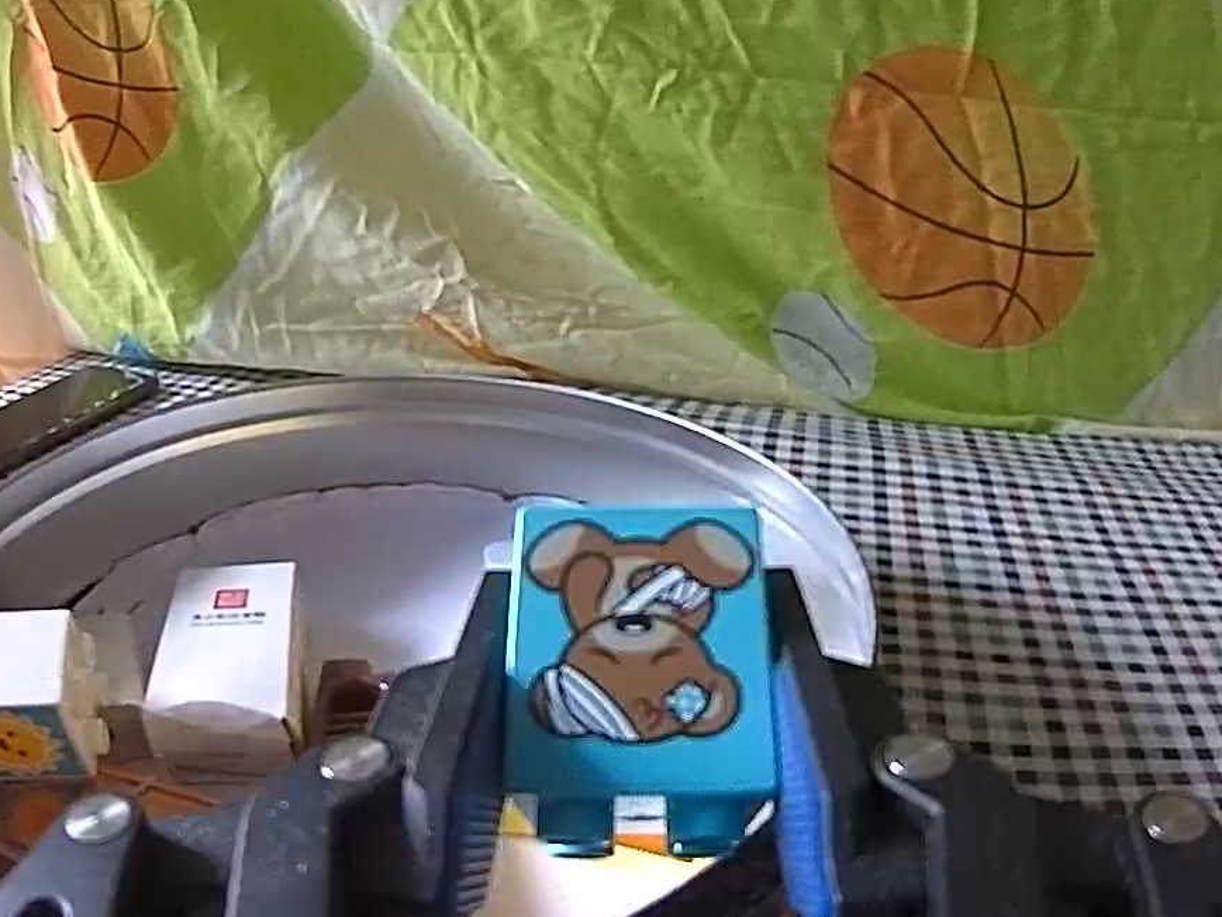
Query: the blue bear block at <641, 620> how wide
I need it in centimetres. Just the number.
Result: 3.1
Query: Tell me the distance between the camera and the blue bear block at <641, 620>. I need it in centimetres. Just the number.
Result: 10.0
